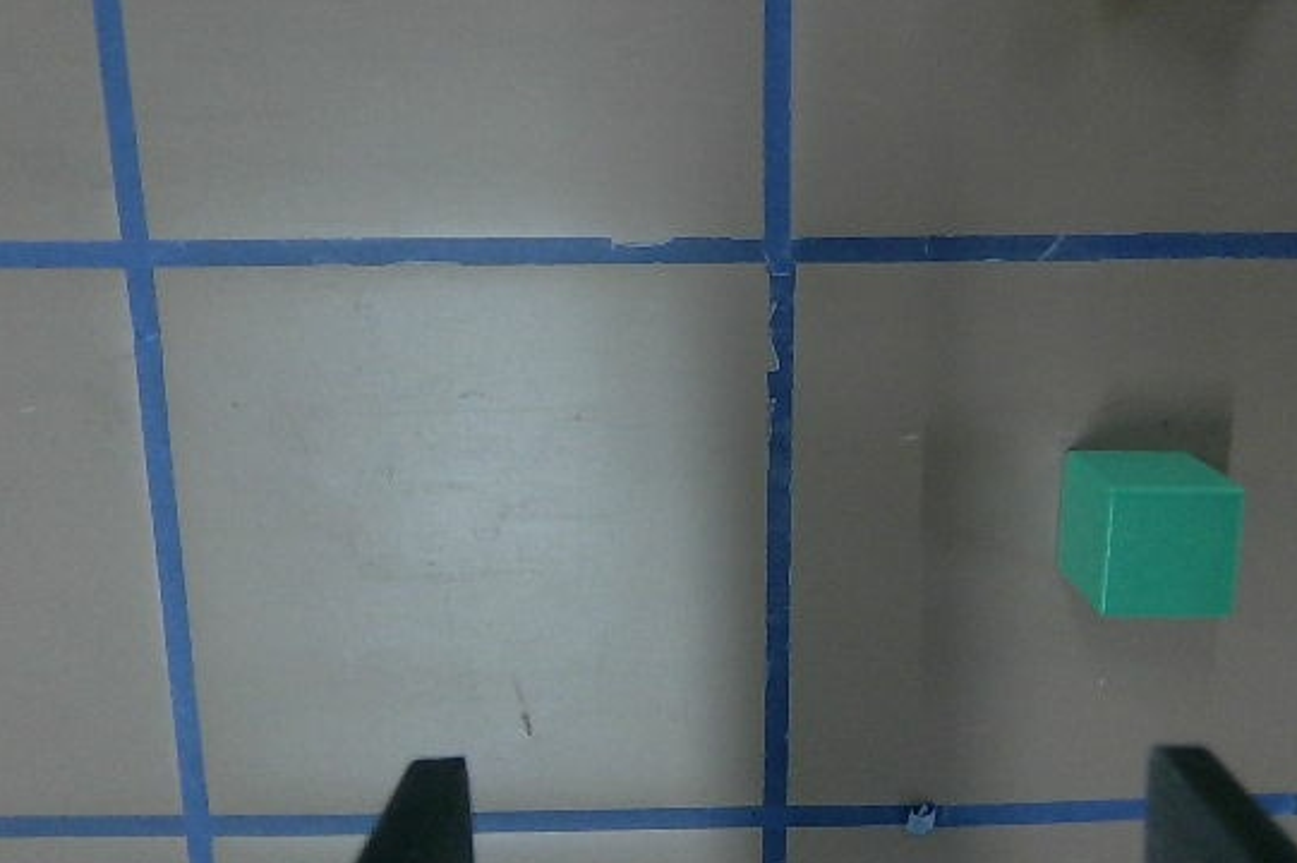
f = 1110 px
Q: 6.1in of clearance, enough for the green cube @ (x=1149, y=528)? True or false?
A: true
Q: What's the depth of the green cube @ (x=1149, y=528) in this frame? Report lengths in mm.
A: 393mm
